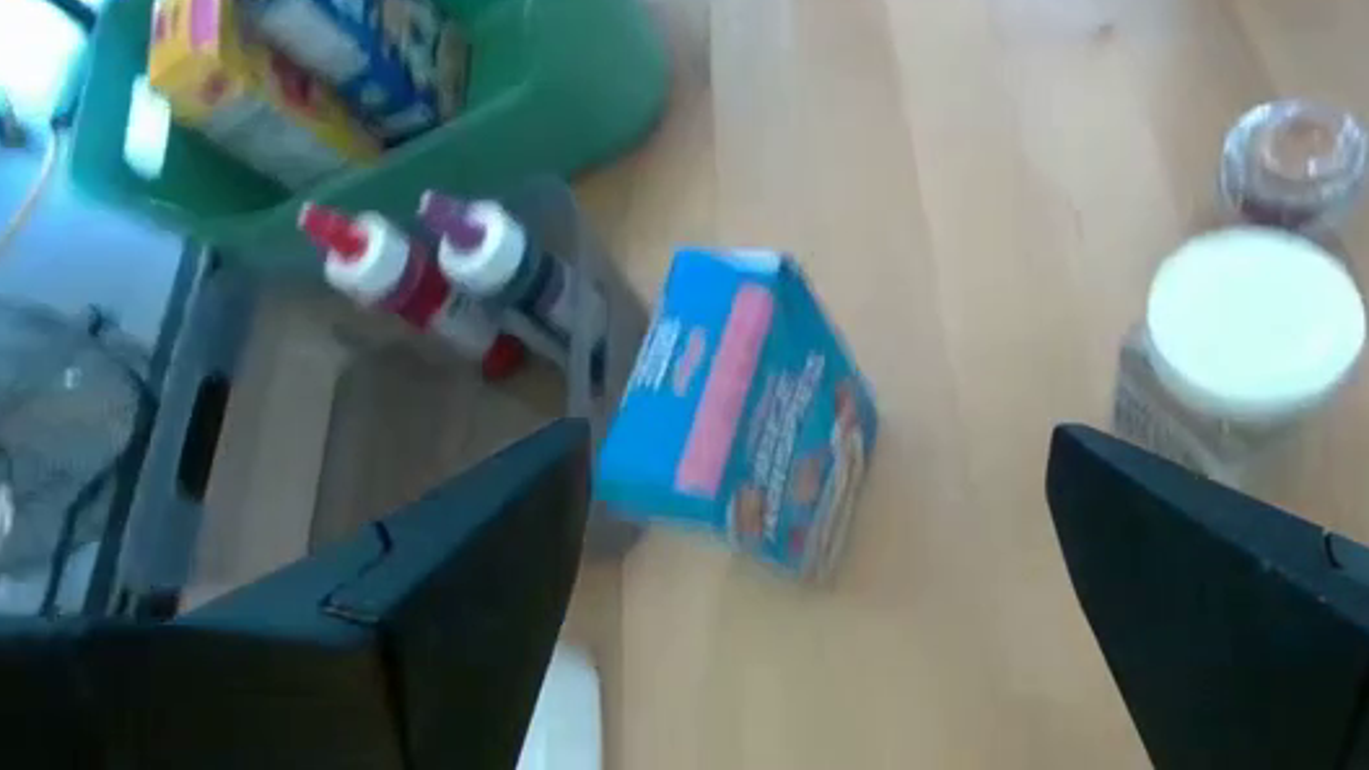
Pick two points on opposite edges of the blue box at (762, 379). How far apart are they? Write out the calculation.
Real size ≈ 7.2 cm
Edge pixels: (709, 529), (801, 273)
Size in the image = √((801 - 709)² + (529 - 273)²) = 272 px
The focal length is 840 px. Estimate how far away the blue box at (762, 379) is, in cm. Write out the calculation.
Distance = focal length × real size / size in the image = 840 × 7.2 / 272 = 22.2 cm
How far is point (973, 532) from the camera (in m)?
0.297
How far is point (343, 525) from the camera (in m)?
0.390
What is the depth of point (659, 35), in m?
0.463
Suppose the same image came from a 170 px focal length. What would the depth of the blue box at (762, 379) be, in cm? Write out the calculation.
Distance = focal length × real size / size in the image = 170 × 7.2 / 272 = 4.5 cm
